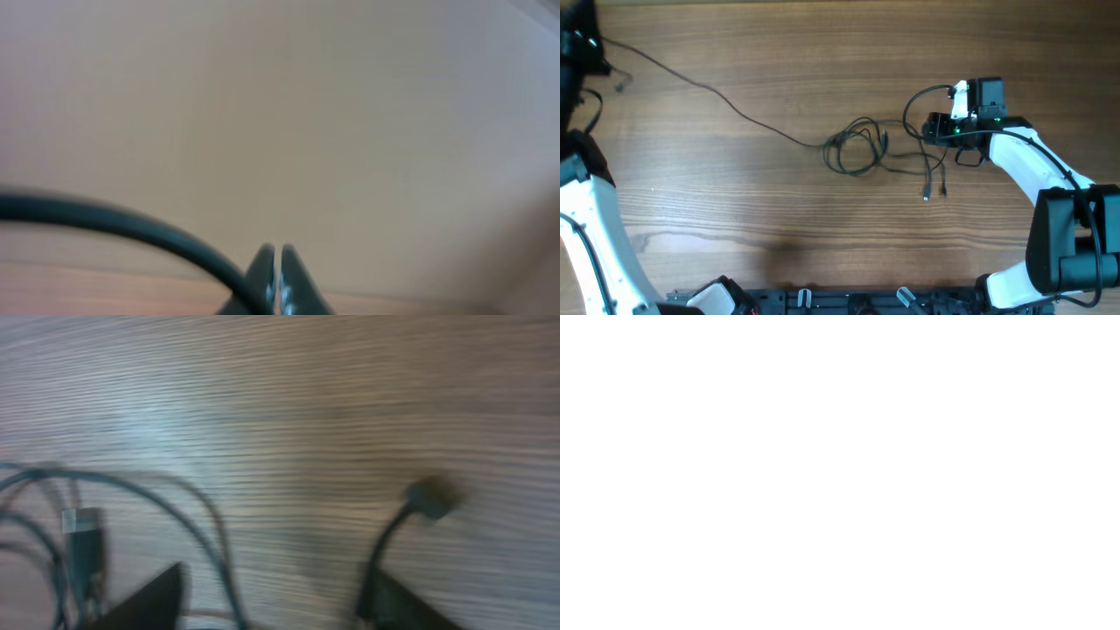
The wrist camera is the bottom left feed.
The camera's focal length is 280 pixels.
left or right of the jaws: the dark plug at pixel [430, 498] right
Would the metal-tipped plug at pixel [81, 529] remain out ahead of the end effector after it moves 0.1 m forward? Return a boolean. false
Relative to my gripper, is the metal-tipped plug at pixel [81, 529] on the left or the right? left
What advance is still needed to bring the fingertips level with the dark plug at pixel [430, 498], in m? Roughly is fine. approx. 0.03 m
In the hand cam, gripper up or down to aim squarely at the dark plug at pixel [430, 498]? up
